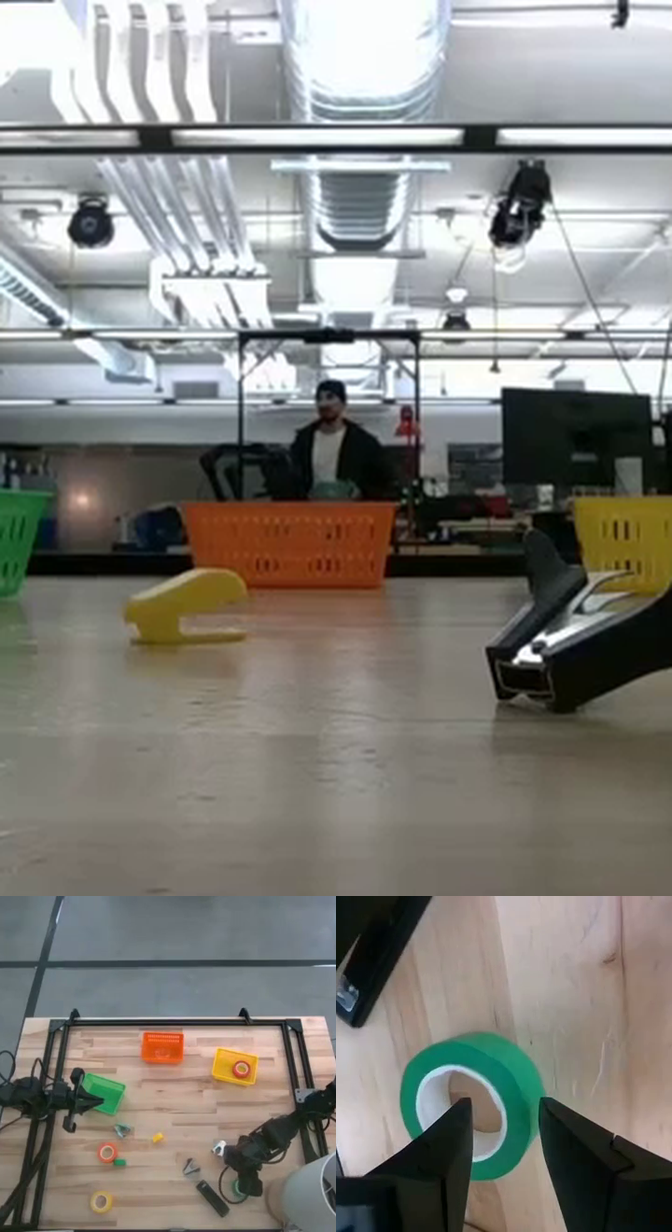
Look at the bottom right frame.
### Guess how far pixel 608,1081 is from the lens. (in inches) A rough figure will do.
5 in

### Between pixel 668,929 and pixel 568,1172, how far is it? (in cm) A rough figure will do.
9 cm

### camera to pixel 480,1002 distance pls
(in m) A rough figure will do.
0.14 m

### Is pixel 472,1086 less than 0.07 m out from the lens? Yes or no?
no

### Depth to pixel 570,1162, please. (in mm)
80 mm

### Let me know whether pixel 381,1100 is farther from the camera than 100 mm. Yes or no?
yes

